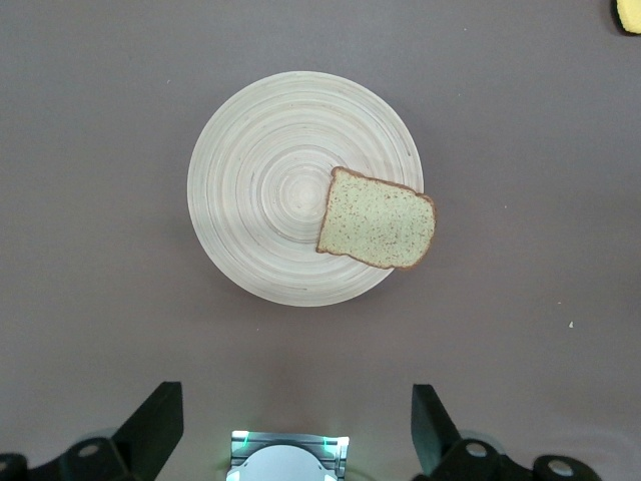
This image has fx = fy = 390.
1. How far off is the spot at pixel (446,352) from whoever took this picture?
Approximately 23.8 inches.
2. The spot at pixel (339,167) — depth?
Approximately 19.5 inches.
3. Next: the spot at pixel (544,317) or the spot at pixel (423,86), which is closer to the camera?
The spot at pixel (423,86).
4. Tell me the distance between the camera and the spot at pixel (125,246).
Approximately 21.4 inches.
